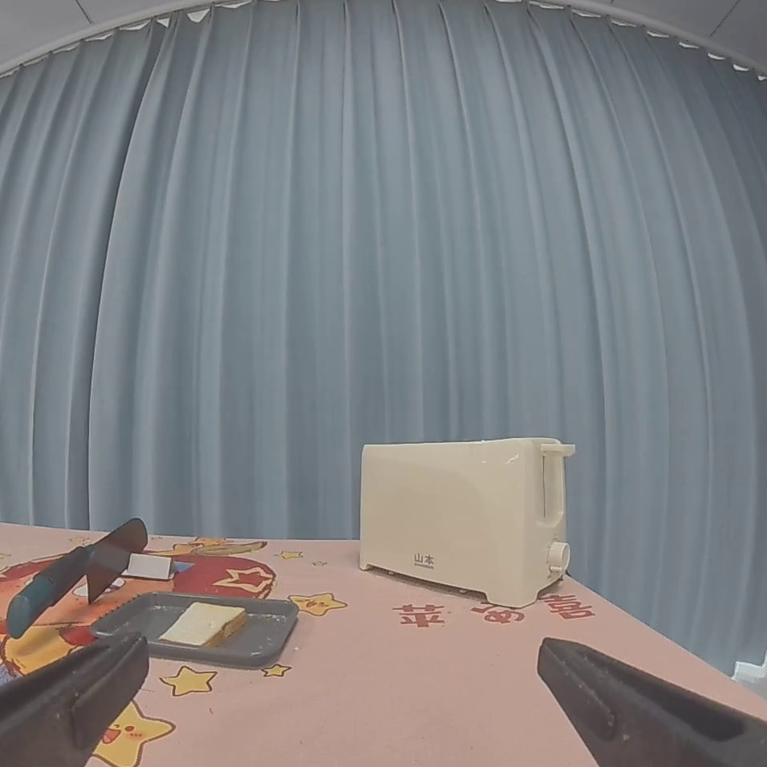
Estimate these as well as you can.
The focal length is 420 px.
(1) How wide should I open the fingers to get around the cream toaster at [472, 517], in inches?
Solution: around 6 in
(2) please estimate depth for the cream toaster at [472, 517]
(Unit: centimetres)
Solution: around 40 cm
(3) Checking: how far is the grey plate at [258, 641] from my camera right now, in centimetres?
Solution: around 30 cm
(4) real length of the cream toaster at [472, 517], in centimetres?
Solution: around 23 cm
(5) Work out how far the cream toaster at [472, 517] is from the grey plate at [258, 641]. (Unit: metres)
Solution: around 0.23 m
